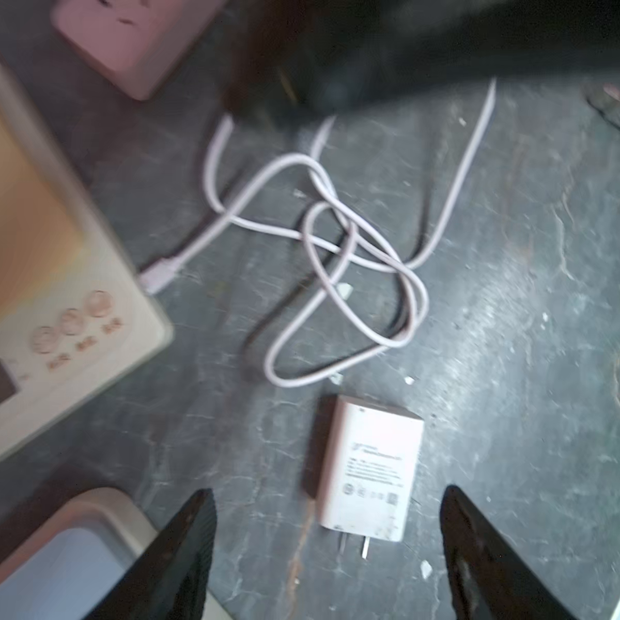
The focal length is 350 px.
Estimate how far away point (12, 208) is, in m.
0.158
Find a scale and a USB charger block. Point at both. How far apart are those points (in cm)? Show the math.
Scale: at (87, 328), depth ≈ 17.1 cm
USB charger block: at (373, 444), depth ≈ 17.8 cm
Gap across the image ≈ 15.2 cm
Depth gap = 17.8 − 17.1 = 0.7 cm
Total distance = √(gap across the image² + depth gap²) = √(15.2² + 0.7²) = 15.2 cm
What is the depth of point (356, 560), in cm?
19.9
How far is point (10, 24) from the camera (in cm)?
19.3
